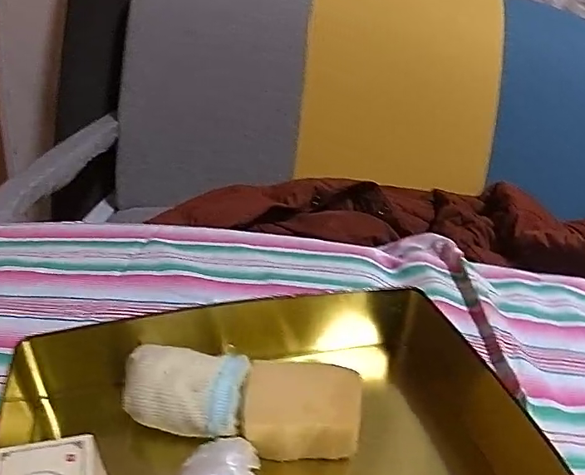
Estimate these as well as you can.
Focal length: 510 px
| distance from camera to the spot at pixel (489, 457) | 27 centimeters. |
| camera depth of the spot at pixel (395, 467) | 27 centimeters. |
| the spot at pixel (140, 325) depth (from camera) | 31 centimeters. |
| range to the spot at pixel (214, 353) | 33 centimeters. |
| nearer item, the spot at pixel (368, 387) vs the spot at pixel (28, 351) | The spot at pixel (28, 351). |
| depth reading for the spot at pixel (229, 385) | 27 centimeters. |
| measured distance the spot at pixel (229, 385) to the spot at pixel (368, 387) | 10 centimeters. |
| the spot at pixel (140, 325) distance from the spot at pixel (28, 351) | 7 centimeters. |
